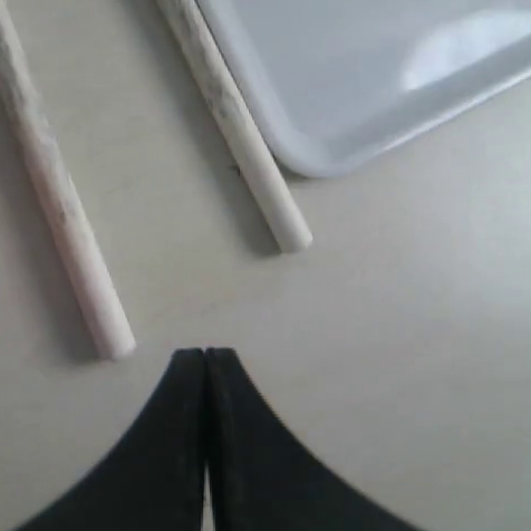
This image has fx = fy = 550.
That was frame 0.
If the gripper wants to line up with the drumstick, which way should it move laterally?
Left
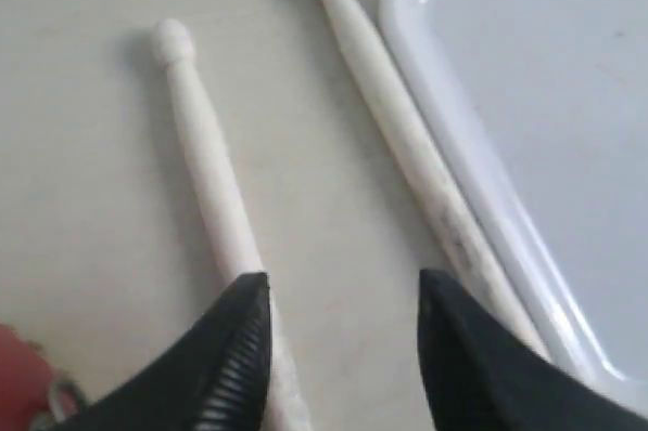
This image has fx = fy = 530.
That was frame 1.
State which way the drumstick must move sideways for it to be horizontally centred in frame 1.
Left
